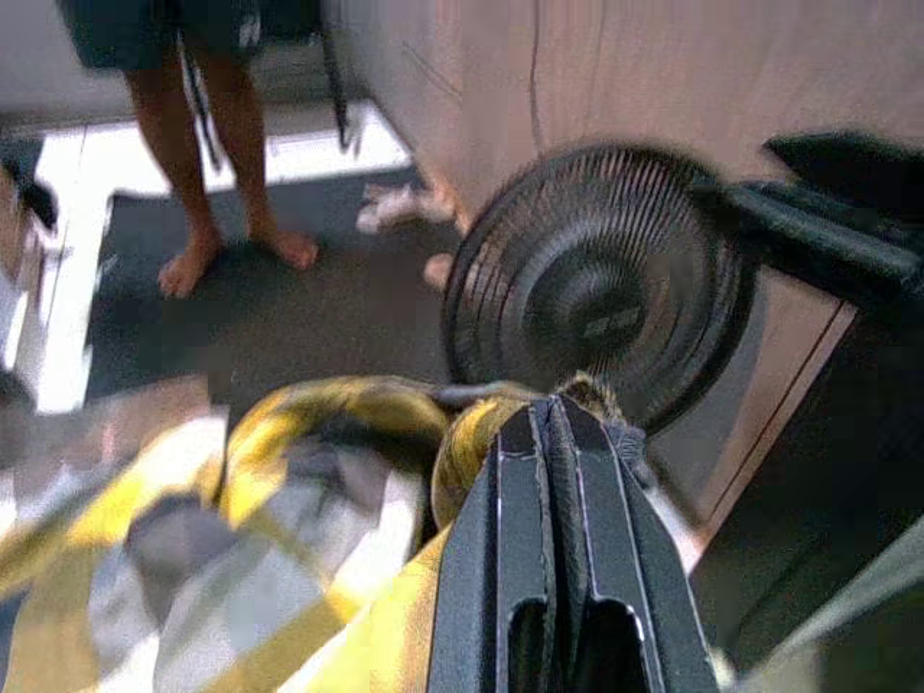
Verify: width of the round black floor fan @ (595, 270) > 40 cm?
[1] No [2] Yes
[1]
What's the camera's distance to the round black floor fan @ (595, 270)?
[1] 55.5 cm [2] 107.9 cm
[1]
